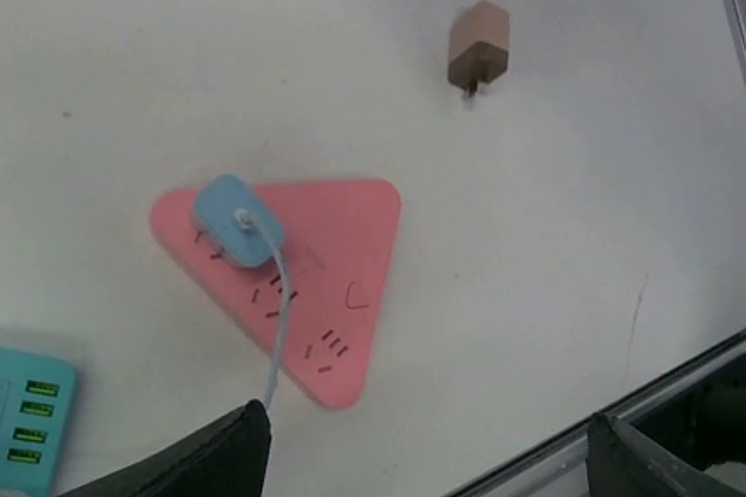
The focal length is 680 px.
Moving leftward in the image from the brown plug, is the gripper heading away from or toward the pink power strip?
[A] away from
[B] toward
B
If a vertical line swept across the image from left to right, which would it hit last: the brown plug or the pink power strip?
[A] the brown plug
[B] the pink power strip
A
